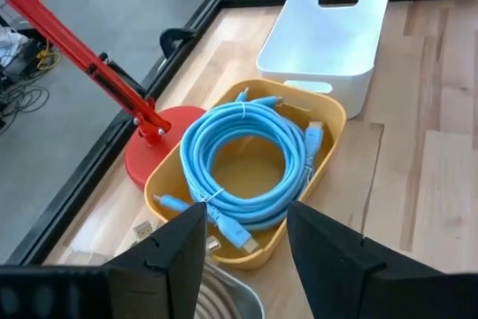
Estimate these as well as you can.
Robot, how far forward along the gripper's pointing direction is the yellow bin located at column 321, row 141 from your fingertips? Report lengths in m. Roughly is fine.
0.21m
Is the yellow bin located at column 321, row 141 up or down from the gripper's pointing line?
Down
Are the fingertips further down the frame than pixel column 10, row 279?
No
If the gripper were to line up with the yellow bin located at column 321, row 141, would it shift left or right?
Right
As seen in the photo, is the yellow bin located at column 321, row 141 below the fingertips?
No
